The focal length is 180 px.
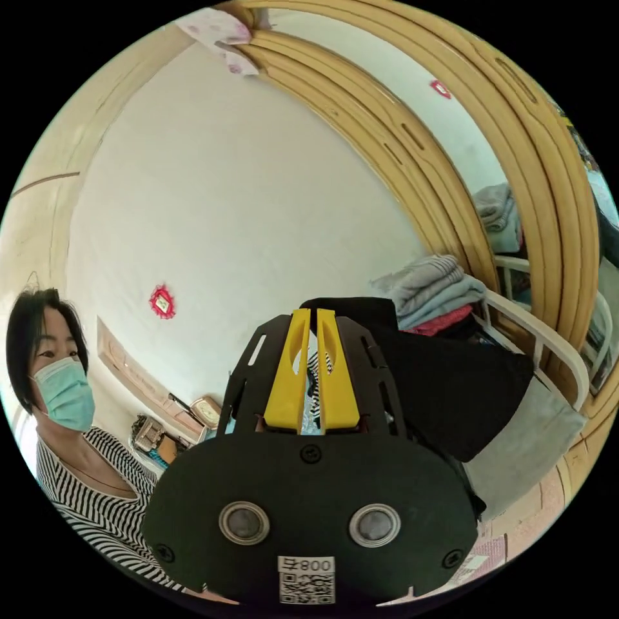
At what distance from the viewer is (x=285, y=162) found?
2.755ft
